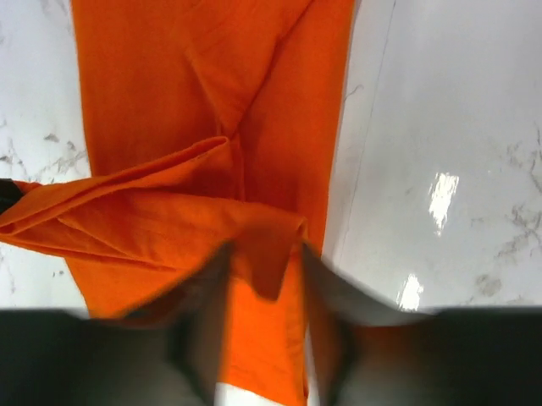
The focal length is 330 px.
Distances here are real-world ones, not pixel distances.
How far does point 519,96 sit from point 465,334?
0.526ft

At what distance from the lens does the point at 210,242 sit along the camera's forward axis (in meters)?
0.163

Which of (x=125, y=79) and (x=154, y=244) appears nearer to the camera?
(x=154, y=244)

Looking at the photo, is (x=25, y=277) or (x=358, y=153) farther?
(x=25, y=277)

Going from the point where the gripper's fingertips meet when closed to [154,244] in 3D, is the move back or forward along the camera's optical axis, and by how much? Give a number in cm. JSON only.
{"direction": "forward", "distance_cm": 2.4}

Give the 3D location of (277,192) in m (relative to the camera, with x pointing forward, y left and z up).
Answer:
(0.198, -0.005, 0.007)

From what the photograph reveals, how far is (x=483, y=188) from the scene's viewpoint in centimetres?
16.9

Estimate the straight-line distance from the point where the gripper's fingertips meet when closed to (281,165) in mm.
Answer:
62

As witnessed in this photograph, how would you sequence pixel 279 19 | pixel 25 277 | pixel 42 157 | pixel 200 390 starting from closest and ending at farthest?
pixel 200 390 → pixel 279 19 → pixel 42 157 → pixel 25 277

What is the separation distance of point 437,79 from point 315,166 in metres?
0.075

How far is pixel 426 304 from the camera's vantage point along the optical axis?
195 mm

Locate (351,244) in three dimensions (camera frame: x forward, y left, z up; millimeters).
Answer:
(201, -50, -24)

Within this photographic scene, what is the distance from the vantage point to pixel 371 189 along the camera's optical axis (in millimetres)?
189

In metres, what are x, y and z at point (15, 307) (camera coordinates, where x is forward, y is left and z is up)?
(0.343, 0.266, -0.109)

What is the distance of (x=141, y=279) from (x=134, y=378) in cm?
17.2

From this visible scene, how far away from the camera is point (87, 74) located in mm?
207

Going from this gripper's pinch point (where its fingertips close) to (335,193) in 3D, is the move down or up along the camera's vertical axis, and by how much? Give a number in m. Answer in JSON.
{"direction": "up", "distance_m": 0.027}

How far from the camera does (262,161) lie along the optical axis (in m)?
0.196

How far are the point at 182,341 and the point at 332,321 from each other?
44mm

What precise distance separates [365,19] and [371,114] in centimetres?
4.7

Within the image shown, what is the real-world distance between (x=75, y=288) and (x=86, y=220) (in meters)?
0.172

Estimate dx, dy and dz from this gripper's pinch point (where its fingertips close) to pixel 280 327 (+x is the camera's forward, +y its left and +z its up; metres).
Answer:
(0.055, -0.009, -0.056)

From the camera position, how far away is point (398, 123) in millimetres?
175

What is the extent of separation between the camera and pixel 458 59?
0.158 m

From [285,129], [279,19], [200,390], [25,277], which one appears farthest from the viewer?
[25,277]

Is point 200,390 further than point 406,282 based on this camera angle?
No

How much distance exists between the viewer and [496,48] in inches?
6.00
